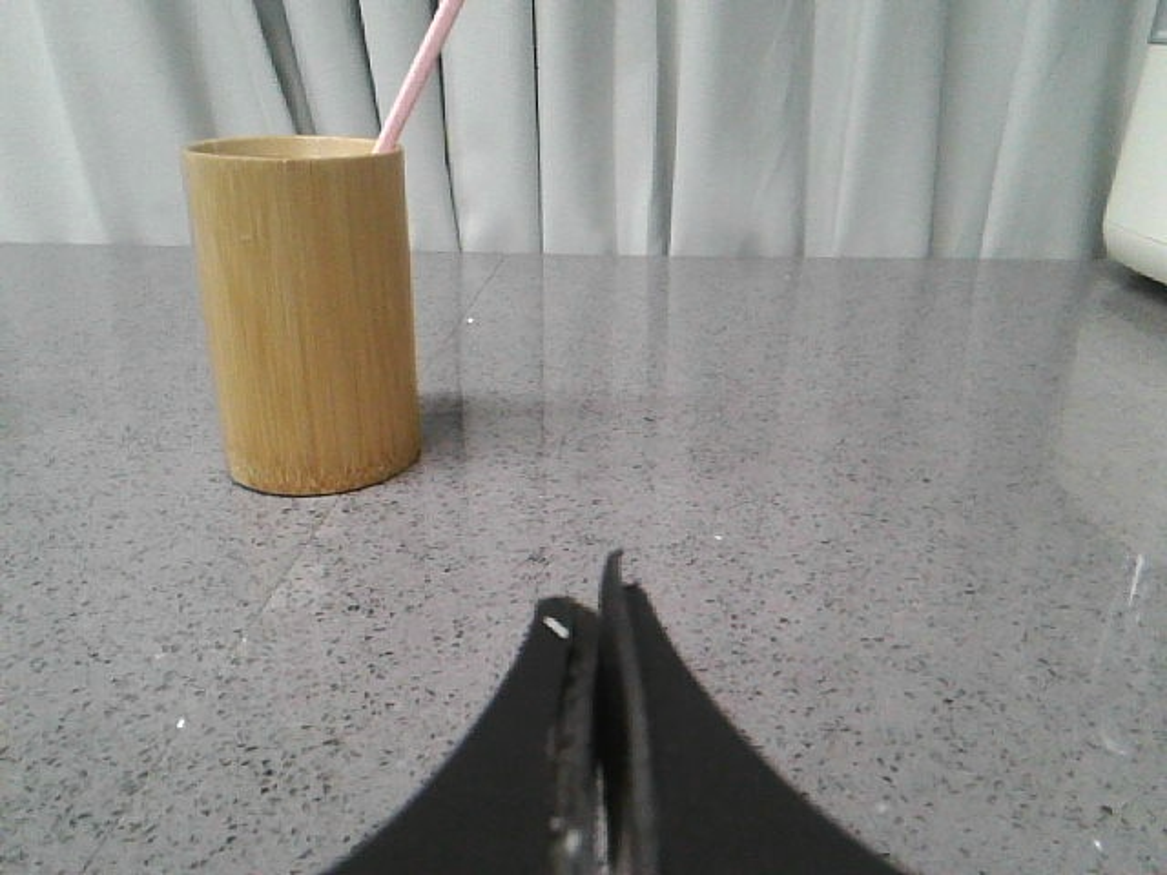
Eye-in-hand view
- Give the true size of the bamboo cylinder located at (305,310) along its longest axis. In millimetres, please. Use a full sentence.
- The longest measurement of the bamboo cylinder located at (305,310) is around 151 mm.
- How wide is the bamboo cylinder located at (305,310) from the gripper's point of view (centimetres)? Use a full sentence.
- The span of the bamboo cylinder located at (305,310) from edge to edge is 8 cm.
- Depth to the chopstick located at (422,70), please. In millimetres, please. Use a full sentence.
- The range from the camera to the chopstick located at (422,70) is 349 mm.
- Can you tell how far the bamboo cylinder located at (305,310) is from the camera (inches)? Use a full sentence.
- The bamboo cylinder located at (305,310) lies at roughly 13 in from the camera.
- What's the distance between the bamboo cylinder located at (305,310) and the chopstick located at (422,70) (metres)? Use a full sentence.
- The segment joining the bamboo cylinder located at (305,310) and the chopstick located at (422,70) has a length of 0.10 m.
